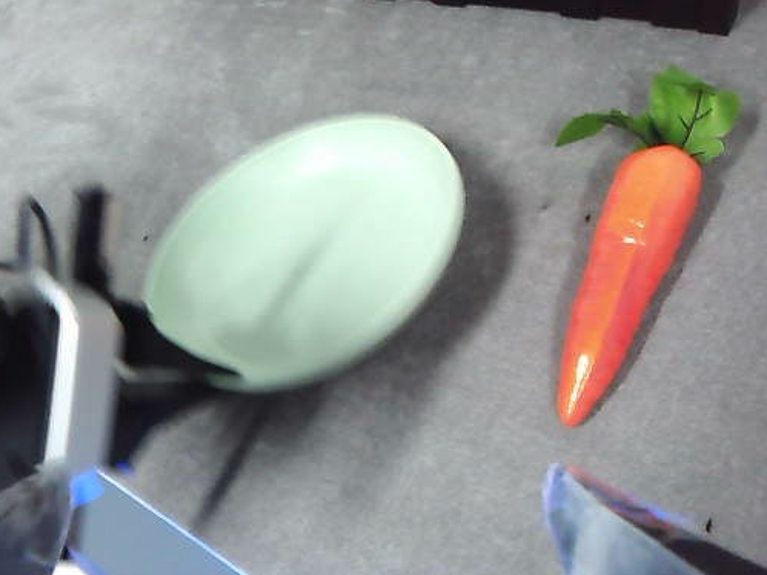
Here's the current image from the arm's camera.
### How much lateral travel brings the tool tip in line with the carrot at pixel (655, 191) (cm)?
right 15.9 centimetres

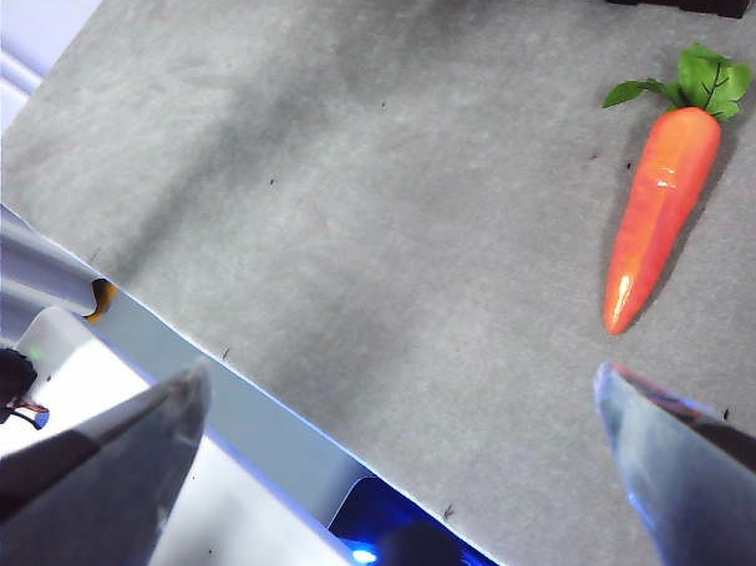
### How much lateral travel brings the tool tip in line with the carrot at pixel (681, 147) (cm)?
right 15.7 centimetres

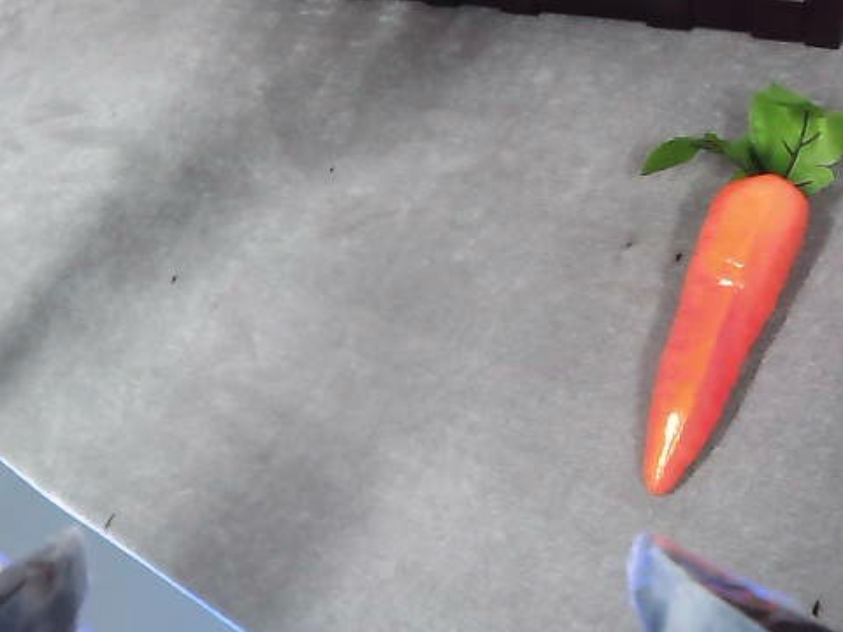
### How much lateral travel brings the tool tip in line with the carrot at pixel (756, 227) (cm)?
right 15.9 centimetres

